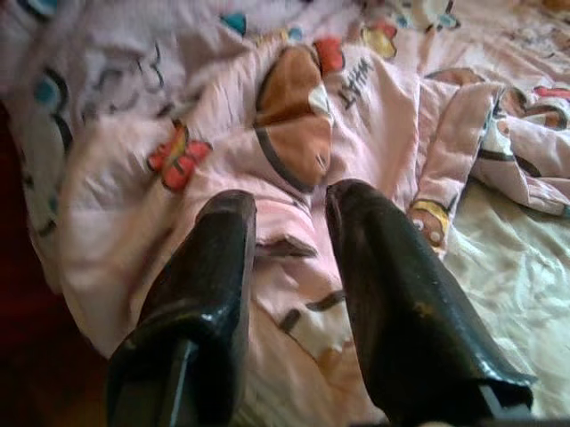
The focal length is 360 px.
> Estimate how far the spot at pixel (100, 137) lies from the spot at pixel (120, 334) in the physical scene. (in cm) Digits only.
19.7
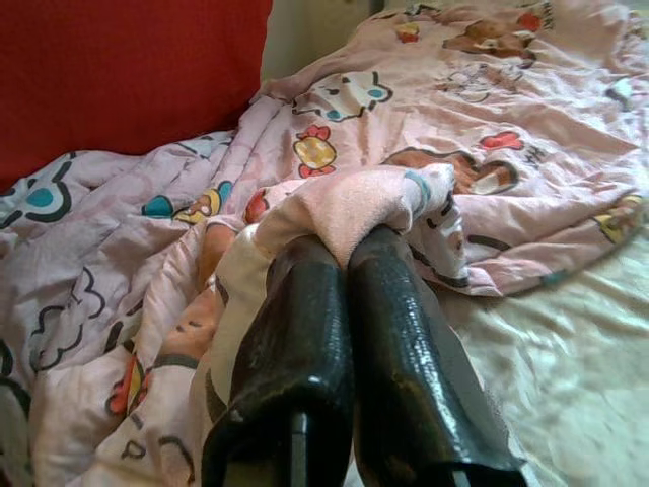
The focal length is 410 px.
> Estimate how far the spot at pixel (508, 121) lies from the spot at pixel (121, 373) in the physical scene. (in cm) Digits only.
67.1
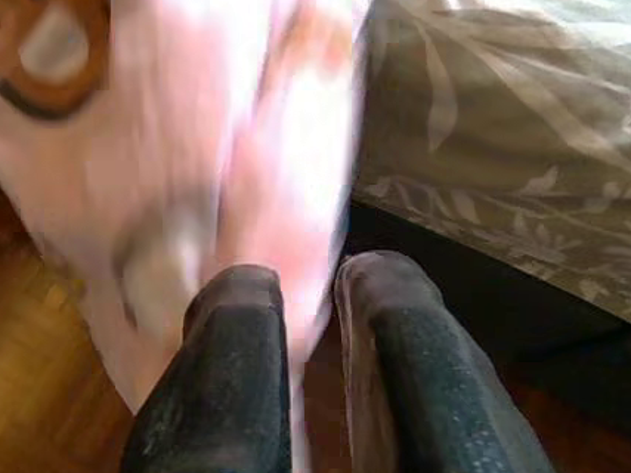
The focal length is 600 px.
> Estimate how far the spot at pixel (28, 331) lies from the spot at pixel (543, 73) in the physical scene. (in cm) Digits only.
63.0
